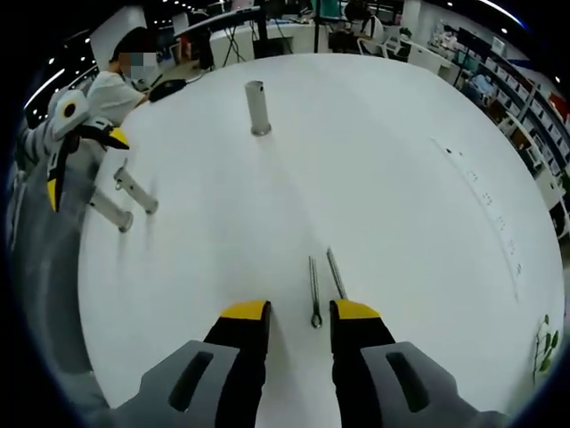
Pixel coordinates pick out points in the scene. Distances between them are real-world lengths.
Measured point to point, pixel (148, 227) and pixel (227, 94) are 267 millimeters apart.
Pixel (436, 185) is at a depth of 176 millimeters.
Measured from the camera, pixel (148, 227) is 156 millimeters away.
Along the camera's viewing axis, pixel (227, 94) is 276 millimeters out.
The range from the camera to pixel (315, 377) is 100 millimeters.
